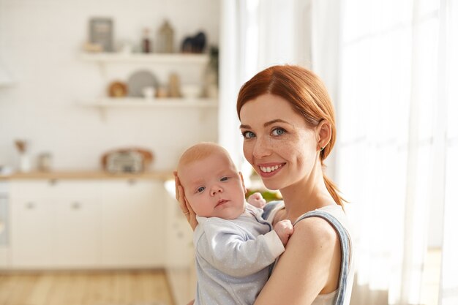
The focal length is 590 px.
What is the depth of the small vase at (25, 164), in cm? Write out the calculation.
Endpoints: (25, 153), (25, 172)
True span: about 18.3 cm
Apparent span = 172 - 153 = 19 px
Depth = focal length * true span / apparent span = 590 * 18.3 / 19 = 568.3 cm
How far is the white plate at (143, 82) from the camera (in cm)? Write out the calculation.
Endpoints: (127, 83), (158, 83)
True span: about 32.6 cm
Apparent span = 158 - 127 = 31 px
Depth = focal length * true span / apparent span = 590 * 32.6 / 31 = 620.5 cm
